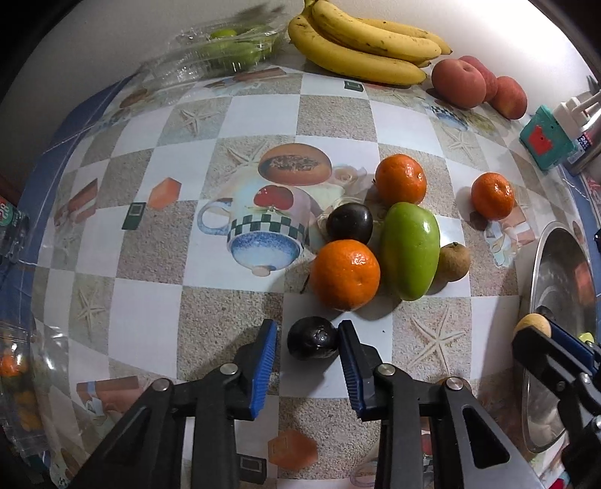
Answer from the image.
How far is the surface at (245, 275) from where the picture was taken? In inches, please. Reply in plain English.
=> Along the camera's viewing axis, the surface at (245, 275) is 5.4 inches out.
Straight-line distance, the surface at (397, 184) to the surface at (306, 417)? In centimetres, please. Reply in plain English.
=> The surface at (397, 184) and the surface at (306, 417) sit about 15.1 centimetres from each other.
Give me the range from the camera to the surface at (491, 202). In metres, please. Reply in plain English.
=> The camera is separated from the surface at (491, 202) by 0.131 metres.
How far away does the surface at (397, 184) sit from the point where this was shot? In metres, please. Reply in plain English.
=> The camera sees the surface at (397, 184) at a depth of 0.127 metres.
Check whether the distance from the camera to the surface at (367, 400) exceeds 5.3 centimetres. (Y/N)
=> Y
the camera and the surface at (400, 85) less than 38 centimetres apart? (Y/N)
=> Y
